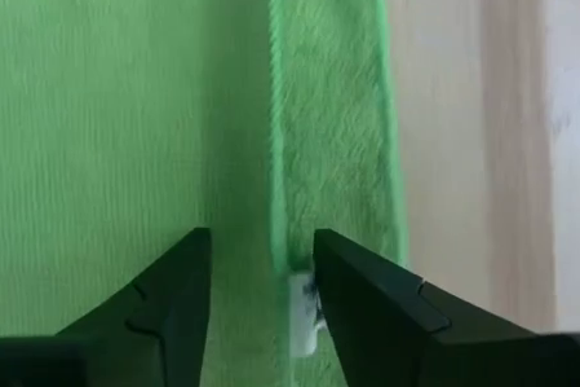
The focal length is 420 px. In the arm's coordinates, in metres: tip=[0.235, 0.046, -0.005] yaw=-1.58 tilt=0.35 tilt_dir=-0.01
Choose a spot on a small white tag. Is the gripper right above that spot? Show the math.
Small white tag: pixel (302, 312)
Going straight down, the gripper lands at: (274, 246)
Gap right in the picture ≈ 0.008 m
Gap up in the picture ≈ -0.018 m
Picture right, in the arm's axes = (cos(yaw), sin(yaw)) = (cos(-1.58), sin(-1.58)) = (-0.009, -1.000)
Picture up, in the arm's axes = (-sin(yaw), cos(yaw)) = (1.000, -0.009)
Move = gap right · picture right + gap up · picture up = 0.008 · (-0.009, -1.000) + (-0.018) · (1.000, -0.009) = (-0.018, -0.008) m
Target = tip + move = (0.235, 0.046) + (-0.018, -0.008) = (0.217, 0.038) m
Distance to move = √((-0.018)² + (-0.008)²) = 0.01970 m
Lined up (within 0.02 m)? 0.01970 < 0.02, so yes
